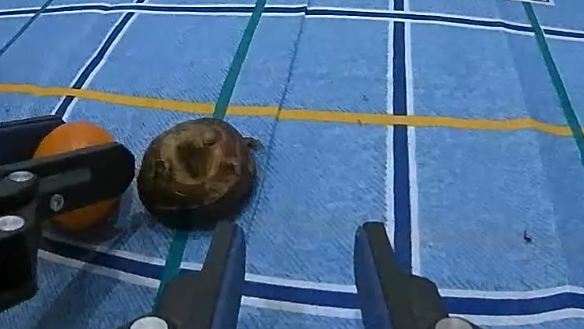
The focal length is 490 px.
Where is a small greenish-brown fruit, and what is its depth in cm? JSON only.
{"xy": [195, 178], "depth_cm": 15.8}
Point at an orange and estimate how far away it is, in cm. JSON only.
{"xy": [76, 135], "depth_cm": 16.0}
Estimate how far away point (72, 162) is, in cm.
13.7
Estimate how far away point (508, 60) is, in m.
0.22
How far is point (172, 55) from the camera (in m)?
0.24
